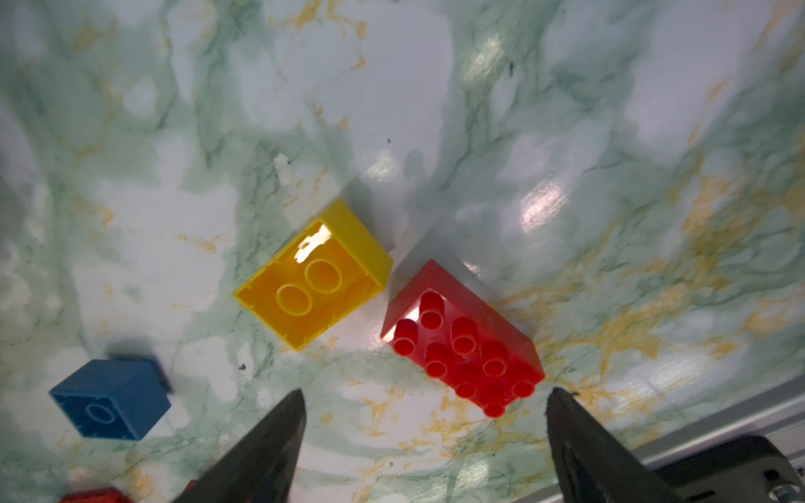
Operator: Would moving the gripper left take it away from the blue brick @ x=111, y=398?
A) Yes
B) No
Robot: B)
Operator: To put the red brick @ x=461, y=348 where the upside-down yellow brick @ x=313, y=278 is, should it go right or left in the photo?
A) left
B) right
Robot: A)
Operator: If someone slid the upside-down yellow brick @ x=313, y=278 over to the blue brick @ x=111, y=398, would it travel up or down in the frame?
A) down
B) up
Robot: A)
